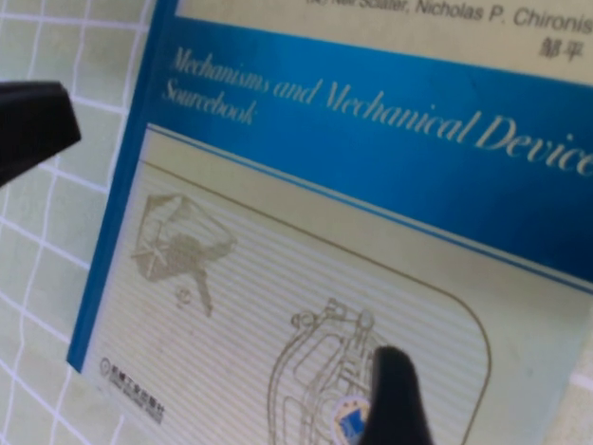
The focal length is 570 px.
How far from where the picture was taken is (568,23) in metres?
0.142

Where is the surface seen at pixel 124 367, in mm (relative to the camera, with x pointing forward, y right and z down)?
(251, -75, 63)

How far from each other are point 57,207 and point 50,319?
0.059 metres

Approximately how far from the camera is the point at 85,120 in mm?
299

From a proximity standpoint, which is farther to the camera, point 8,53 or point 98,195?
point 8,53

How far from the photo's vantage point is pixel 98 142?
292mm

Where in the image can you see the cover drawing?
(315, 356)

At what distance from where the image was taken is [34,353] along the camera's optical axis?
31.1 centimetres

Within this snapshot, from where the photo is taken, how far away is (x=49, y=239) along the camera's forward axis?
310 mm

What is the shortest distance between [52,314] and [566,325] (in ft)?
0.834

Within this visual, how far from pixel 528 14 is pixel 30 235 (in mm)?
276

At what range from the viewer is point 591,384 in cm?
13.7

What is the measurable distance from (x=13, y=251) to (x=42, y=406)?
89 millimetres

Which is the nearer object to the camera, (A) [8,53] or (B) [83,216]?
(B) [83,216]

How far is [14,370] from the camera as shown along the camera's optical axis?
32.1cm

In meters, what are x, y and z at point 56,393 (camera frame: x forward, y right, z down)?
(0.296, -0.124, 0.088)

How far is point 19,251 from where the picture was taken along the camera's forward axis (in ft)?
1.074
